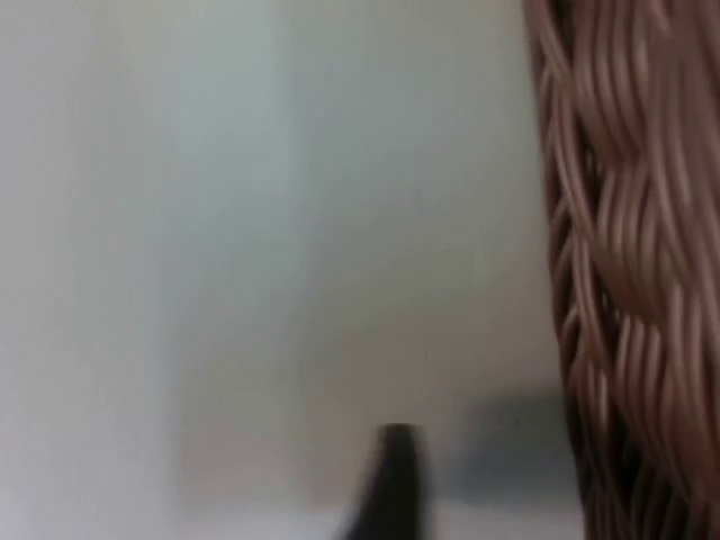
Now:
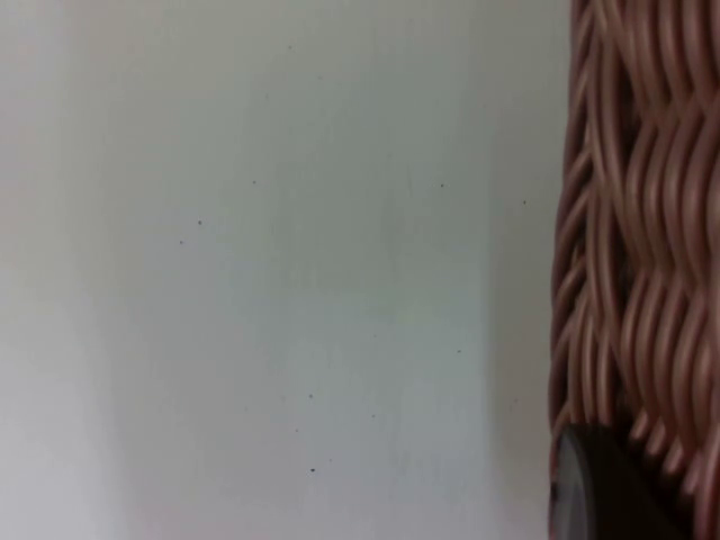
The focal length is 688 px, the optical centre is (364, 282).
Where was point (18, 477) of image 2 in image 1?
out of view
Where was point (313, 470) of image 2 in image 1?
out of view
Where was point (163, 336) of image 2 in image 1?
out of view
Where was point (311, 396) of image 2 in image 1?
out of view
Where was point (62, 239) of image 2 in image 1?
out of view
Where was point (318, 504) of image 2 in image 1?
out of view
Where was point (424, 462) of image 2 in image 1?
out of view
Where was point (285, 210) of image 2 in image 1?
out of view
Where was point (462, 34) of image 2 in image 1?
out of view
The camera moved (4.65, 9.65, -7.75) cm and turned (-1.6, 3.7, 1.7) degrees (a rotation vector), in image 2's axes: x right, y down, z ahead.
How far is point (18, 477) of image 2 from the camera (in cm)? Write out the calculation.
Same point in image 1: out of view, so can't triangulate
Depth by eye ≈ 20.5 cm
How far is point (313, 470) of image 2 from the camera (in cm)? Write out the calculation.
Same point in image 1: out of view, so can't triangulate
Depth by eye ≈ 24.0 cm
